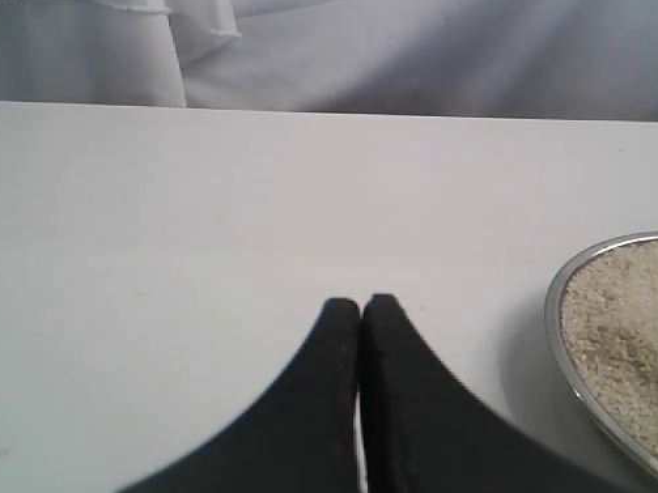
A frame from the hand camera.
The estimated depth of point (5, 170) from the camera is 558 mm.
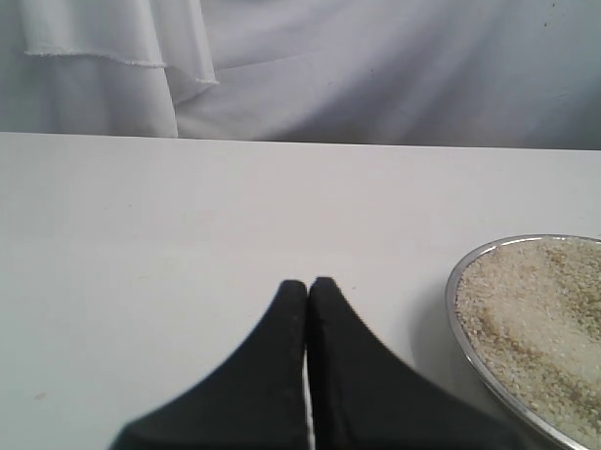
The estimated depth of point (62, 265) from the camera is 438 mm.
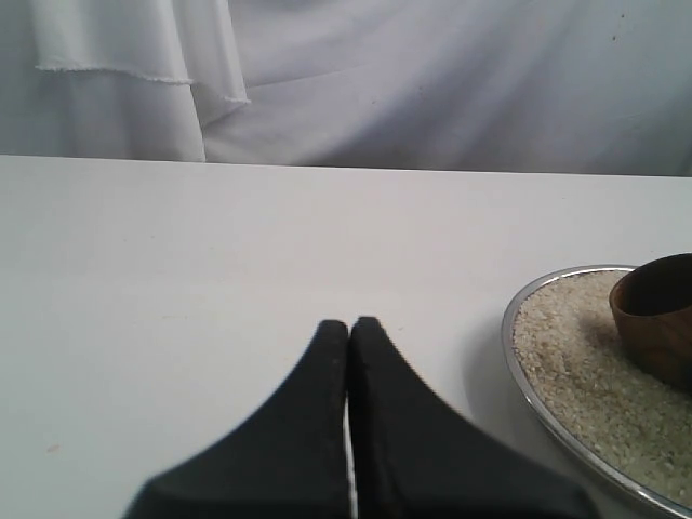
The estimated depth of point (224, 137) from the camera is 781 mm.
